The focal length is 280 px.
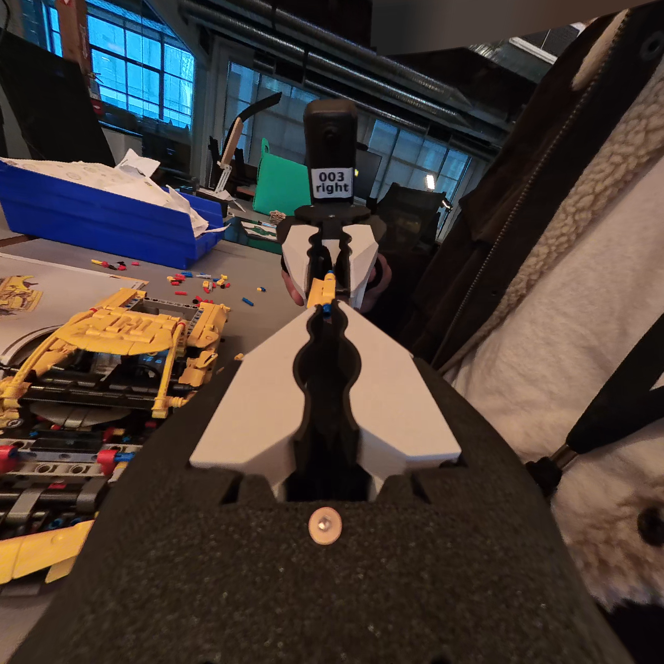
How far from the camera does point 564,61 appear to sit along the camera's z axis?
226mm

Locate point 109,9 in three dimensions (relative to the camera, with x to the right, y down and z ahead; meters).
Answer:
(-3.487, -5.051, 4.358)

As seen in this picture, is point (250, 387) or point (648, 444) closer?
point (250, 387)

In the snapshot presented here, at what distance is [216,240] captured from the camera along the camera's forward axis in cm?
60.9

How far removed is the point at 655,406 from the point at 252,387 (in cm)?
19.1

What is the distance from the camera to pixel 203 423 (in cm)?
7.3

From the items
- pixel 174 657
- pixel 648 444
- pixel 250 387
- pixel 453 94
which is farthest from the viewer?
pixel 453 94

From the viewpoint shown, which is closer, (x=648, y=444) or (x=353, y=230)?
(x=648, y=444)

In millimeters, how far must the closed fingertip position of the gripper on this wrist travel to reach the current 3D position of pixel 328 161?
171

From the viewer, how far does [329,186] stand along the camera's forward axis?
27.1 centimetres

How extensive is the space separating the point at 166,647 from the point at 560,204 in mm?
266

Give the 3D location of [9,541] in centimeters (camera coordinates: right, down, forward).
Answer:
(-14.0, 9.1, 12.1)

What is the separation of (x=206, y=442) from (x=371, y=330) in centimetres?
6.9

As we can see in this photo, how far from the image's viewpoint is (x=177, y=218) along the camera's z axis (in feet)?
1.49

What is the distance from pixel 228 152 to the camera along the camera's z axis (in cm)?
135.0

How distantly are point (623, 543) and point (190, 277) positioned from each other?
21.72 inches

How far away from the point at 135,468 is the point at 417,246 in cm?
127.5

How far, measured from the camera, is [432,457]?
65 millimetres

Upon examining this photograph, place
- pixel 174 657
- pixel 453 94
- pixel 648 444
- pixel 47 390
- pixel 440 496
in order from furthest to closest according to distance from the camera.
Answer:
pixel 453 94 > pixel 47 390 > pixel 648 444 > pixel 440 496 > pixel 174 657

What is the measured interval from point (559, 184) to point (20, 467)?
0.37 metres

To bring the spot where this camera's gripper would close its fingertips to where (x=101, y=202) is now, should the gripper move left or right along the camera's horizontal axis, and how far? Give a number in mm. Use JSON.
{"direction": "left", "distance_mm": 358}

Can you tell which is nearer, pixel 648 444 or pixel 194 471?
pixel 194 471

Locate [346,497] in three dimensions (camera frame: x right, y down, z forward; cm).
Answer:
(1.0, 11.5, 19.4)

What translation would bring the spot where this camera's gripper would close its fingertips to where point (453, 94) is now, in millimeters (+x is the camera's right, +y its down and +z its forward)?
(2045, -3975, 4521)

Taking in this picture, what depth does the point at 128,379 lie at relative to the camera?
20.1 cm

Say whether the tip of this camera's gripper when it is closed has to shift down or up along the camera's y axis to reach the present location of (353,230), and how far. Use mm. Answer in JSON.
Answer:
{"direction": "up", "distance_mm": 69}

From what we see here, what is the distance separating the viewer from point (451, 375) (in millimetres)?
317
